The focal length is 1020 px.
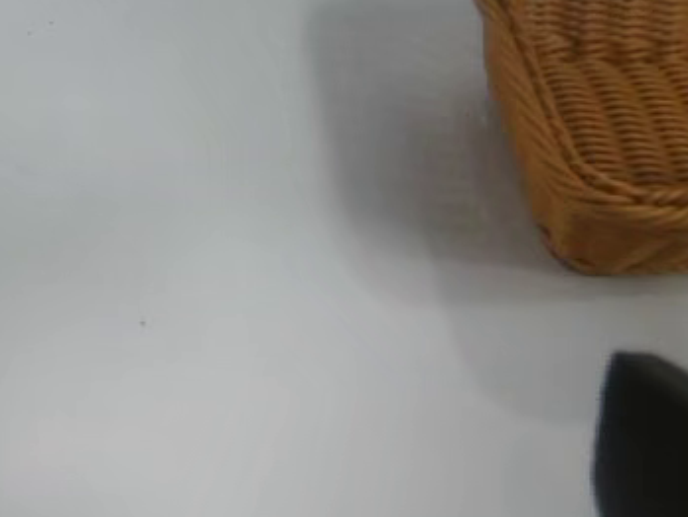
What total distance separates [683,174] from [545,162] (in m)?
0.122

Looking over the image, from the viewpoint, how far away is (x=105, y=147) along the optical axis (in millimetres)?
462

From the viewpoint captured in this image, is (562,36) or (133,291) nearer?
(133,291)

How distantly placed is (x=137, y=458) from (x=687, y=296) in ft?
0.803

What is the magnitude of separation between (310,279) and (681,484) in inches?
13.07

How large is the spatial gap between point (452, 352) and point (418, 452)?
48 millimetres

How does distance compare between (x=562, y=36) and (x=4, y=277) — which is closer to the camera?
(x=4, y=277)

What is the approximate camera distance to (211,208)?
17.69 inches

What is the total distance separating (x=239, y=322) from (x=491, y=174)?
0.146 m

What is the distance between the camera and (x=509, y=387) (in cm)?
41.5

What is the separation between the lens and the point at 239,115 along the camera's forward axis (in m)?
0.484

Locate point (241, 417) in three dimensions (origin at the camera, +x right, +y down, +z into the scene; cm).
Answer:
(-3.9, 6.1, 39.2)

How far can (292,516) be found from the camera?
0.372m

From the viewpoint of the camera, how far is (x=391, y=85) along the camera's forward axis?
0.509m

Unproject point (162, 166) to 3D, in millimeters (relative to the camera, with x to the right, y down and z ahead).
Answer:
(-83, -42, 459)

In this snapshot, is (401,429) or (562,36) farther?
(562,36)

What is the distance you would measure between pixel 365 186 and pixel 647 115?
14.6 centimetres

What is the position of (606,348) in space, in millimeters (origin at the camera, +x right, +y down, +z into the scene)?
(109, 37, 433)

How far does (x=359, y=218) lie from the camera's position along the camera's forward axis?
17.99 inches

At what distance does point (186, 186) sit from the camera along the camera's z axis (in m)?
0.455

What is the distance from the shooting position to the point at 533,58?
41.3 centimetres
